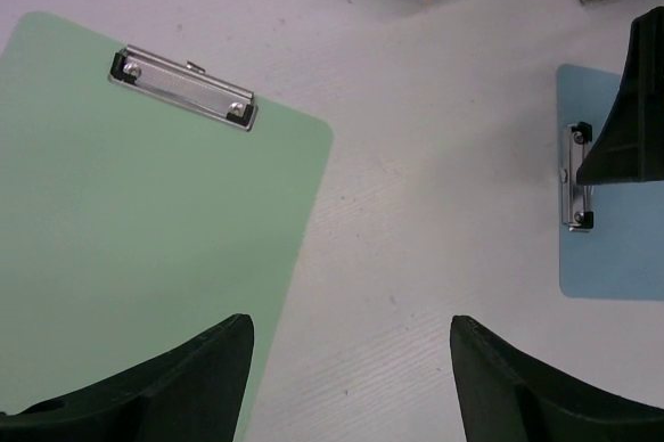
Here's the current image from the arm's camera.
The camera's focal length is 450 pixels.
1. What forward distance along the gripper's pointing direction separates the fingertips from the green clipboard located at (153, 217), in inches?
I'd say 5.6 in.
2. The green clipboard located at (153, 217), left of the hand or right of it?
Left, as far as I can tell.
